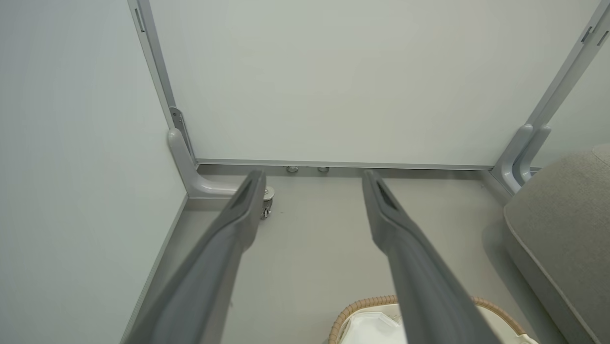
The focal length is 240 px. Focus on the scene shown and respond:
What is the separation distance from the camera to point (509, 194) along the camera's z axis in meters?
0.769

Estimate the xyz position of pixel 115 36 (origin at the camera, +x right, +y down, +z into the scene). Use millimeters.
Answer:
(-259, -184, 313)

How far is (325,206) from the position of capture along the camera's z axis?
2.254 ft

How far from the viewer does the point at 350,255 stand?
57.9 centimetres

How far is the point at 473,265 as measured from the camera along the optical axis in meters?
0.573

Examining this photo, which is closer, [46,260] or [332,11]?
[46,260]

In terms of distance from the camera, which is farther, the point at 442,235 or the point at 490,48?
the point at 442,235

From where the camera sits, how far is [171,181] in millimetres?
502

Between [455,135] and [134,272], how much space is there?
0.801 m

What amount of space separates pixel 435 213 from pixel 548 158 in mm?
452

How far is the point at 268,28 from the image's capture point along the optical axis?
0.471 meters

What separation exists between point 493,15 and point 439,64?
5.30 inches

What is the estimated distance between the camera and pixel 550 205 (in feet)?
1.435

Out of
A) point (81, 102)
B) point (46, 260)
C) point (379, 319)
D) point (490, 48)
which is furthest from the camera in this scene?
point (490, 48)

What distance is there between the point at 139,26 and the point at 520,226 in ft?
2.656

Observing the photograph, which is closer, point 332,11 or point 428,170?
point 332,11

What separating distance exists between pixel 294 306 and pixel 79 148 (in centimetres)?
44.1

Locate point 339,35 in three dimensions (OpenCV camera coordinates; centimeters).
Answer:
(7.2, -28.1, 48.6)

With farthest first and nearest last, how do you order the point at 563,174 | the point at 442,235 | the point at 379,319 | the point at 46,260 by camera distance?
1. the point at 442,235
2. the point at 563,174
3. the point at 379,319
4. the point at 46,260

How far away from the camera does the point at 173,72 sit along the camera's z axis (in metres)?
0.516

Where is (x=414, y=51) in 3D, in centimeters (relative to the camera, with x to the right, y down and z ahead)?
(24.0, -26.3, 51.3)

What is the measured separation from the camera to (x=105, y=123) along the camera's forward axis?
312 mm

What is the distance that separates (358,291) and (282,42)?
1.799ft
